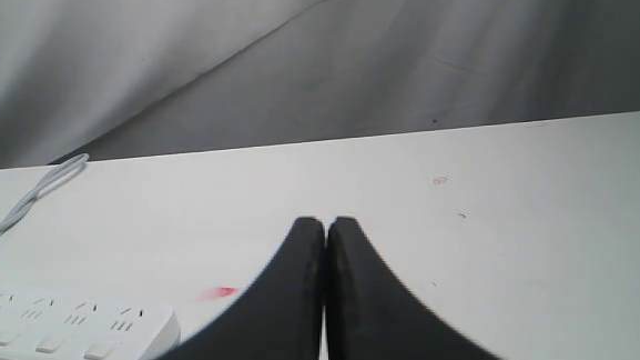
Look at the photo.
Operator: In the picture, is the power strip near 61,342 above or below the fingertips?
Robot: Below.
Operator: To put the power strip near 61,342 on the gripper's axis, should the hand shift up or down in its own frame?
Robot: down
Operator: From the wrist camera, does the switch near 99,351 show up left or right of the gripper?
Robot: left
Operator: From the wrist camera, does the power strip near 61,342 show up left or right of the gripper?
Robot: left
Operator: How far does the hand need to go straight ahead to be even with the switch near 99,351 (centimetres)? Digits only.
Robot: 19.8
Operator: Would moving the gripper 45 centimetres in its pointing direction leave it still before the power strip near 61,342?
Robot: No.
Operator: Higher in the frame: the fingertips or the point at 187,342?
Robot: The fingertips.
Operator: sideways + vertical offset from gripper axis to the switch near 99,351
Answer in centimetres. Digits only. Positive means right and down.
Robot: [-14.7, 19.5]
